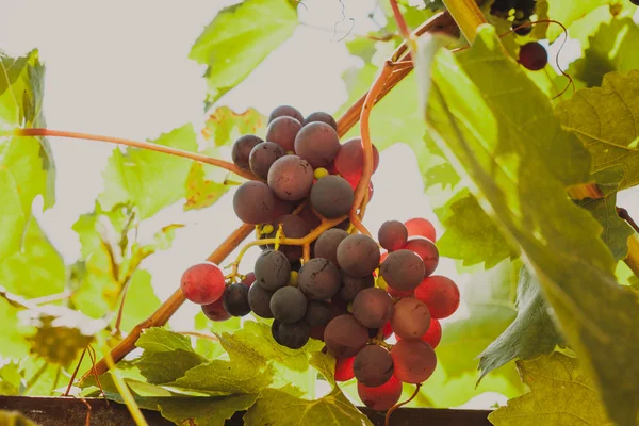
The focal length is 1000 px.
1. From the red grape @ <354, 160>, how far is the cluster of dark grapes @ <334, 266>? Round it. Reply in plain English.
Roughly 4 cm.
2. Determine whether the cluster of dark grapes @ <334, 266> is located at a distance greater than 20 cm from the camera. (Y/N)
Y.
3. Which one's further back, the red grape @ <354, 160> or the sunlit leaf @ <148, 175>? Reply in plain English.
The sunlit leaf is more distant.
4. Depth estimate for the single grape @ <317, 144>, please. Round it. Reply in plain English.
I'd estimate 38 cm.
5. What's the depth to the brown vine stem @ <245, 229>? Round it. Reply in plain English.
It's 43 cm away.
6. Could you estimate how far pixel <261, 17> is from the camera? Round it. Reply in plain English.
Roughly 51 cm.
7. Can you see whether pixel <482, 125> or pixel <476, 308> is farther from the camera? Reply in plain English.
Pixel <476, 308>.
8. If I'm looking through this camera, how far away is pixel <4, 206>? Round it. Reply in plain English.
47 cm from the camera.
